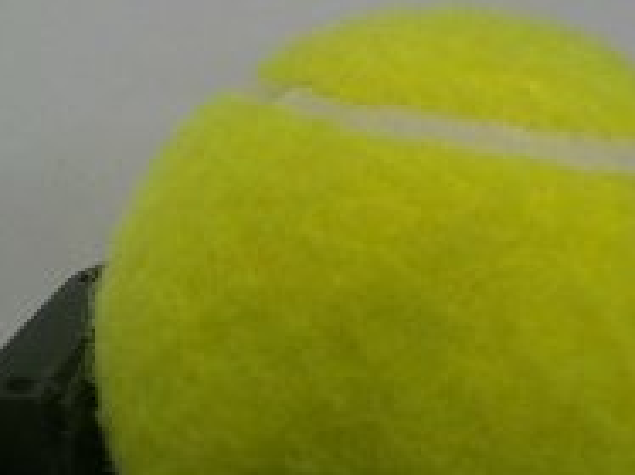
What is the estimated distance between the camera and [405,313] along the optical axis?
4.1 cm

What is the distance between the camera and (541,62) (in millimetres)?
49

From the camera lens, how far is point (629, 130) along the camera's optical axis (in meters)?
0.047

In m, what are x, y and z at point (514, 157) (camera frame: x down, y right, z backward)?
(-0.005, 0.012, -0.044)

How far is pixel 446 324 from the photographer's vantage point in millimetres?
40

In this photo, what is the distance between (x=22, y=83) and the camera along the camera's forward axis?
0.145 metres

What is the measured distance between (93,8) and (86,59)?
13mm

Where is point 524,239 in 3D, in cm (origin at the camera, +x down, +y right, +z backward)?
(0.0, 1.2, -4.1)

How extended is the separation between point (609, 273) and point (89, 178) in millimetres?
114

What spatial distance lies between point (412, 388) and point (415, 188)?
0.038 feet

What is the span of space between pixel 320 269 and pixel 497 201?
0.011 metres

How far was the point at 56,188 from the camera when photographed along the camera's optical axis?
0.136 m

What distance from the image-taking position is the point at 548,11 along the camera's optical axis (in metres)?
0.181

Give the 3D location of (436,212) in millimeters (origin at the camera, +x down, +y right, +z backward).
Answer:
(-1, 7, -42)

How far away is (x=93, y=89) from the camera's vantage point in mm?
147

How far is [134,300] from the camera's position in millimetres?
51

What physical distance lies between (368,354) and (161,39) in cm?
12.9
